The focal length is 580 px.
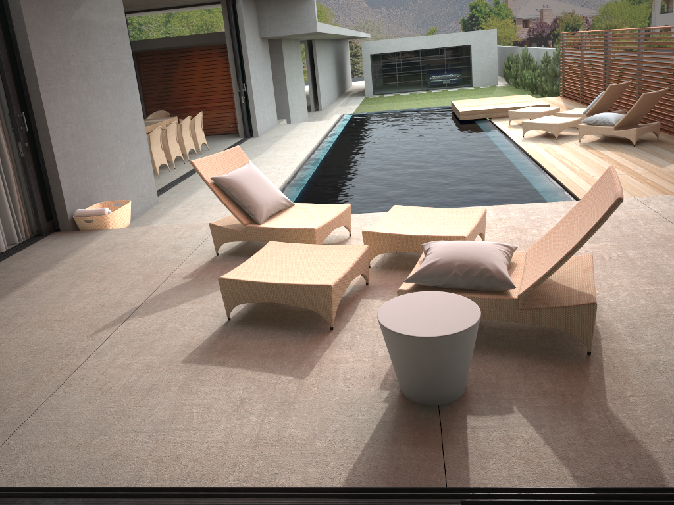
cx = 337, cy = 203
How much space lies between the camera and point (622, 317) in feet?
10.7

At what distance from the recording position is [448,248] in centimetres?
332

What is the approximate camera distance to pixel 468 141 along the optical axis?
35.9ft

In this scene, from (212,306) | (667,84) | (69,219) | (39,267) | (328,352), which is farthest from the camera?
(667,84)

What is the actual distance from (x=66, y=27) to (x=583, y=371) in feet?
20.0

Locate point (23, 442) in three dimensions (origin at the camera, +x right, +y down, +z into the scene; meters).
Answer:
(-1.44, 1.10, 2.68)

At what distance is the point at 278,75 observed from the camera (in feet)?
58.6

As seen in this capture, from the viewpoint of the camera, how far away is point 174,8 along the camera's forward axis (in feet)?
47.2

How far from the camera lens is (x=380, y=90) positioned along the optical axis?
30.6 m

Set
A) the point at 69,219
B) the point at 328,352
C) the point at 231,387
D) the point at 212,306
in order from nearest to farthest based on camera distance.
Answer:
1. the point at 231,387
2. the point at 328,352
3. the point at 212,306
4. the point at 69,219

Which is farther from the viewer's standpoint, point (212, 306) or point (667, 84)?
point (667, 84)

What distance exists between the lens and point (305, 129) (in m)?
14.7

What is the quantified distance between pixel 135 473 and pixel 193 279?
2.15 metres

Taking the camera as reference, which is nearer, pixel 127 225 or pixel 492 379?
pixel 492 379

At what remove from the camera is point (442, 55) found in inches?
1172

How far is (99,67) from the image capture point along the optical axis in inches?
274

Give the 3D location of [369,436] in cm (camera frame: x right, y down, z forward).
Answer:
(14, 100, 248)

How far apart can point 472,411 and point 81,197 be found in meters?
5.24

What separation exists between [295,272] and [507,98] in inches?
494

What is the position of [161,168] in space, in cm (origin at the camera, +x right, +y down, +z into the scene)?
(-332, -66, 1100)

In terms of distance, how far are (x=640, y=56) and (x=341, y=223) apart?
28.2 feet

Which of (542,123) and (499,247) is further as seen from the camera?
(542,123)

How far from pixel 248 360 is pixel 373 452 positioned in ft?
3.43
